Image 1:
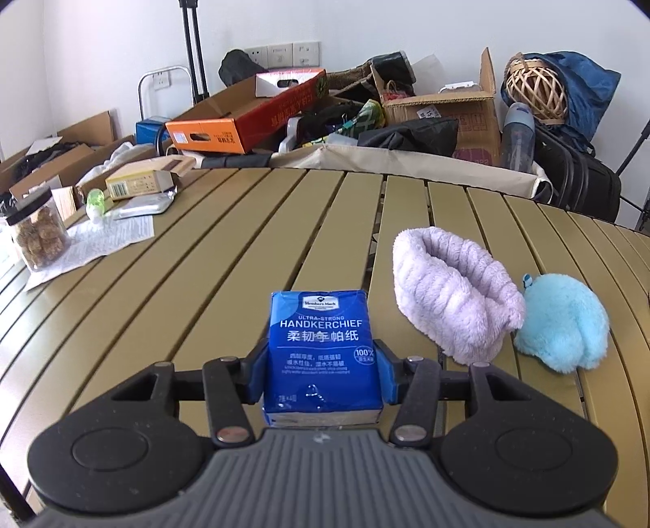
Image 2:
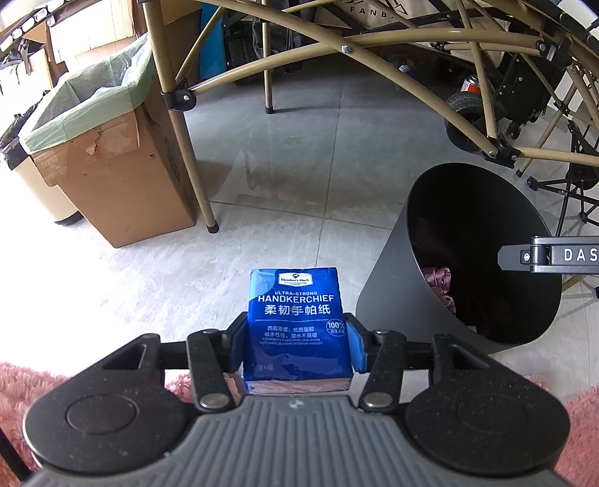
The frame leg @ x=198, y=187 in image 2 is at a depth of 437 millimeters.
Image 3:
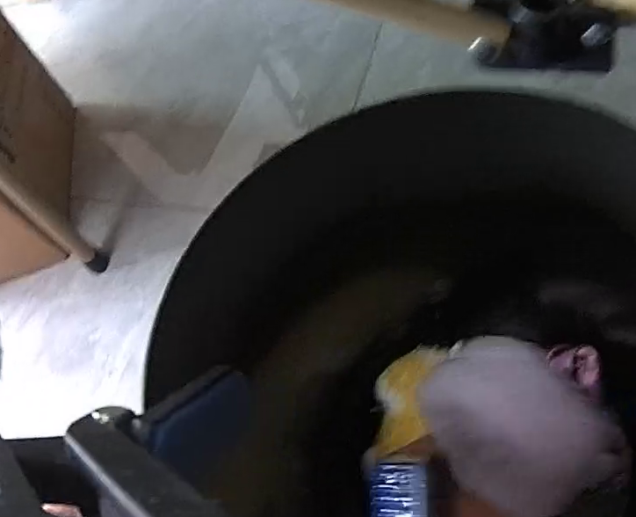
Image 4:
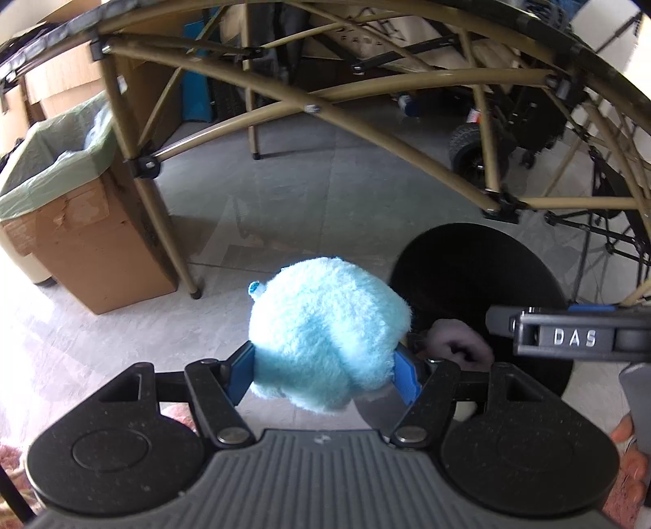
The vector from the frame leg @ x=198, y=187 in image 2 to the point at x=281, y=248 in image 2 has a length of 196 millimeters.
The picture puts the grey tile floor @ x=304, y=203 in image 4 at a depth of 683 millimeters.
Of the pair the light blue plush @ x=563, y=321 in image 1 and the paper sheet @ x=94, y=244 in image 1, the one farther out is the paper sheet.
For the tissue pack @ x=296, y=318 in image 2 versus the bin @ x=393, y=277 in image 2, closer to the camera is the tissue pack.
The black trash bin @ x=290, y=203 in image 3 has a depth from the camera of 267 millimeters.
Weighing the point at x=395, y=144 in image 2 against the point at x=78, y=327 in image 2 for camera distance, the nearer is the point at x=78, y=327 in image 2.
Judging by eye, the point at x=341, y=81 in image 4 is 1085 millimeters from the camera.
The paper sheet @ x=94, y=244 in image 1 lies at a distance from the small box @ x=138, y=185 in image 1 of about 139 millimeters.
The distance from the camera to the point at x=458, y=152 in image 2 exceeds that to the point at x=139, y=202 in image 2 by 260 millimeters.
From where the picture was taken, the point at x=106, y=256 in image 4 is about 392 millimeters away.
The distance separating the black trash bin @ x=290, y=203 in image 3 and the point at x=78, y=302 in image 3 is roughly 417 millimeters.
